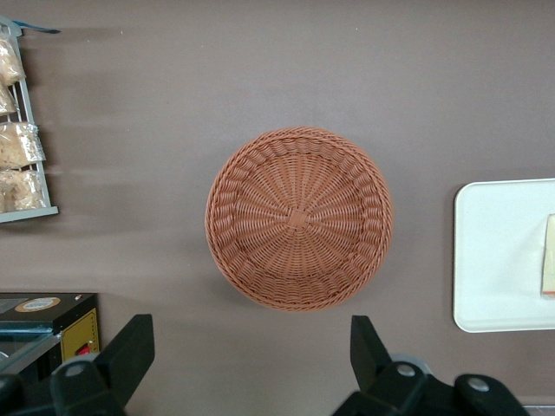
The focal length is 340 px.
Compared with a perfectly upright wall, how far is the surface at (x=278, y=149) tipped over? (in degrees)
35 degrees.
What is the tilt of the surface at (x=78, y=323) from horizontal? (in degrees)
88 degrees.
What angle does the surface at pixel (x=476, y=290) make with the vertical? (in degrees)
90 degrees.
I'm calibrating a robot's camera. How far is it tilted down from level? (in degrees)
83 degrees.
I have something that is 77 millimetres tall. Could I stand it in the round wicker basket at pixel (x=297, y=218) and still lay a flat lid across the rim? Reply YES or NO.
NO.
